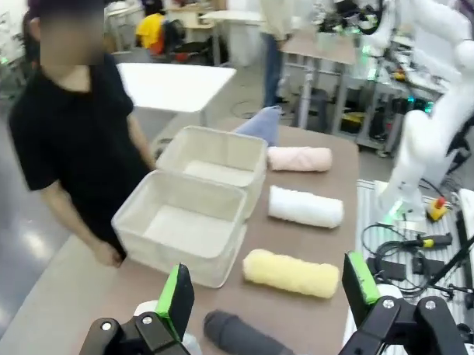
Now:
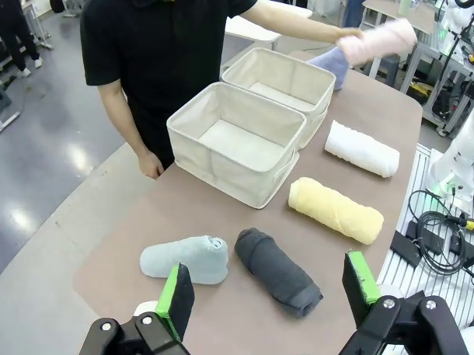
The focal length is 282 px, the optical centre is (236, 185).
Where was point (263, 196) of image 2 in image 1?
[219, 276]
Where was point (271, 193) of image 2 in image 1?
[226, 271]
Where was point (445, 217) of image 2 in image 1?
[401, 243]
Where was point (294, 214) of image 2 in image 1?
[252, 286]
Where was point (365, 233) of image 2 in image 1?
[324, 288]
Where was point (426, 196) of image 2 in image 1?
[378, 229]
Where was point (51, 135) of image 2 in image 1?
[3, 228]
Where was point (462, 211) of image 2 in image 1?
[417, 232]
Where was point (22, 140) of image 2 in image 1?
out of view
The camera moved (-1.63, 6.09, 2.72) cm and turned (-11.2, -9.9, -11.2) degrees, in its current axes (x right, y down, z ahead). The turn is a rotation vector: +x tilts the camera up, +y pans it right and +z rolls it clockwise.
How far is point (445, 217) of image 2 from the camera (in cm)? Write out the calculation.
Match in image 1: (401, 243)
Lens distortion: too large to triangulate
Depth ≈ 78.2 cm
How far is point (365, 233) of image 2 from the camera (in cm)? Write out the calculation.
Match in image 1: (324, 288)
Lens distortion: too large to triangulate
Depth ≈ 56.0 cm
